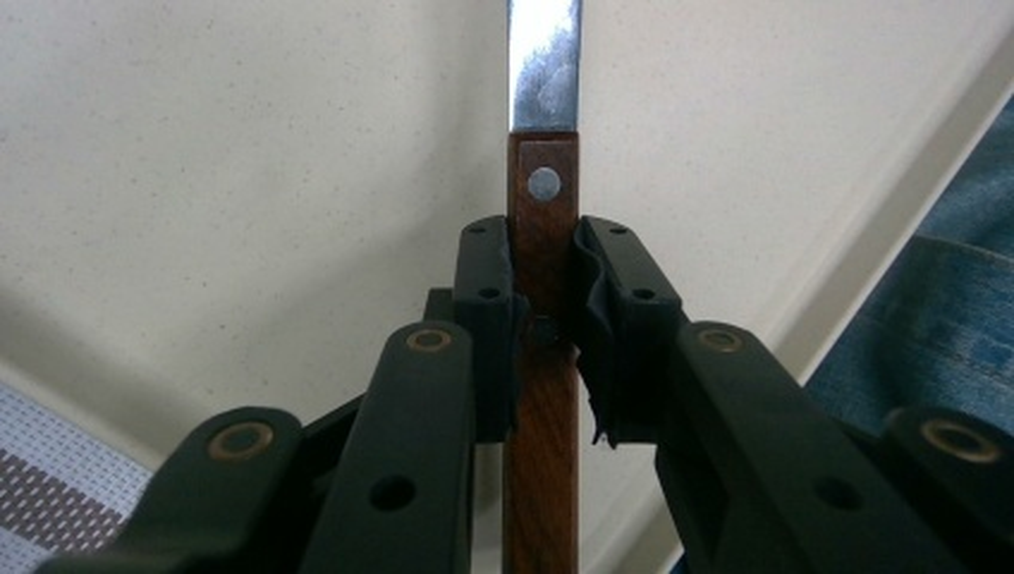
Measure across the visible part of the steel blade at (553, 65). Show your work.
True size ≈ 1.2 cm
Edge pixels: (510, 65), (577, 65)
Apparent size = 577 - 510 = 67 px
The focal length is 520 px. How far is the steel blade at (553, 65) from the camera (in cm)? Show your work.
Distance from the camera = focal length · true size / apparent size = 520 · 1.2 / 67 = 9.3 cm
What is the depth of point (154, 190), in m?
0.10
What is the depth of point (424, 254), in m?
0.12
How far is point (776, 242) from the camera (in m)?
0.15
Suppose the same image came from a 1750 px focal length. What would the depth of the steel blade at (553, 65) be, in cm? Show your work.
Distance from the camera = focal length · true size / apparent size = 1750 · 1.2 / 67 = 31.3 cm
